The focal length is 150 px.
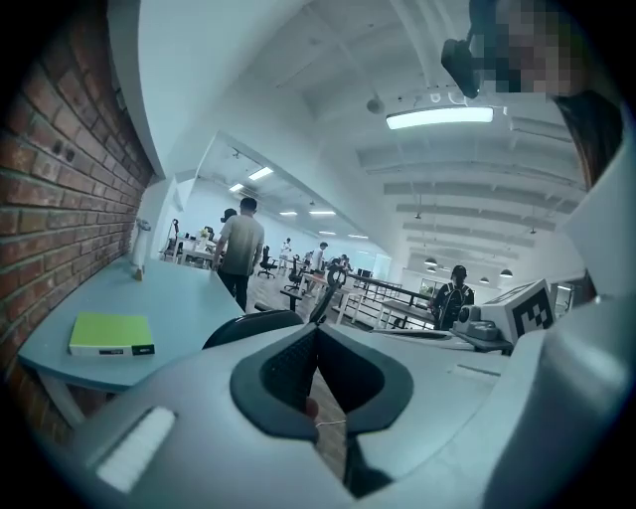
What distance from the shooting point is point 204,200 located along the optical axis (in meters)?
4.190

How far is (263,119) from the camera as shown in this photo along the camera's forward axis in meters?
1.380

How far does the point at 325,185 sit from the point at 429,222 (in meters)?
4.586

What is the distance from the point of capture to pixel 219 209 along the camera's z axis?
4.611 meters

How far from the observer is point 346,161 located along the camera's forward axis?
2.644 metres

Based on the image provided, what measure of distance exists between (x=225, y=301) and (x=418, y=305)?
3.246 m

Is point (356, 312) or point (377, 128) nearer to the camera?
point (377, 128)

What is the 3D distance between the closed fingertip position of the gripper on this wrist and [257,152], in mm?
1920

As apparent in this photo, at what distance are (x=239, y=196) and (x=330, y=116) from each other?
442.9 cm

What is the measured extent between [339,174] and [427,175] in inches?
82.41

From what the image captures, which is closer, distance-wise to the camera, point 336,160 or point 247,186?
point 336,160

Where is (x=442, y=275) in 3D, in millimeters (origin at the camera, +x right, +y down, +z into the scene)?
(4919, 991, 4818)

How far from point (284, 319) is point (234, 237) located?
4.842 ft

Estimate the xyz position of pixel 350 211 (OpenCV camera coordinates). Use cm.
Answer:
(69.8, -82.5, 303.8)

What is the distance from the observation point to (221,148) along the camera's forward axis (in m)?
2.905

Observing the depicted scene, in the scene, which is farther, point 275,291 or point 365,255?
point 365,255

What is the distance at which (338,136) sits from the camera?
2292mm

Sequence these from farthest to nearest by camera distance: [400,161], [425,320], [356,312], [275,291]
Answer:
1. [275,291]
2. [356,312]
3. [400,161]
4. [425,320]

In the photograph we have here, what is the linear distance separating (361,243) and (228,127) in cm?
486.2

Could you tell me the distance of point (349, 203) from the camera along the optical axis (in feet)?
9.763

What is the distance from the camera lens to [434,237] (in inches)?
191.48

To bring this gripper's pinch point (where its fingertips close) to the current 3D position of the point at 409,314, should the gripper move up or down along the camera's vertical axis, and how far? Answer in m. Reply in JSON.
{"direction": "down", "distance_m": 0.868}

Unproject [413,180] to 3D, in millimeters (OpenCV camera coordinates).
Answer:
(2374, -1722, 3103)

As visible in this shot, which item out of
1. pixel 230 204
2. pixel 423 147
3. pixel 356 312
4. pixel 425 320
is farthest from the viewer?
pixel 230 204

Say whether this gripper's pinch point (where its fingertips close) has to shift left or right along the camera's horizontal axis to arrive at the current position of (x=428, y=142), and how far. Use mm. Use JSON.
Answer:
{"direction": "right", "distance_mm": 1824}

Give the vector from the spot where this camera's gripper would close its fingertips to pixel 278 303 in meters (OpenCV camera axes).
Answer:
(-0.813, 1.070, 2.903)

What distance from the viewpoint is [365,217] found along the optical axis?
3539 mm
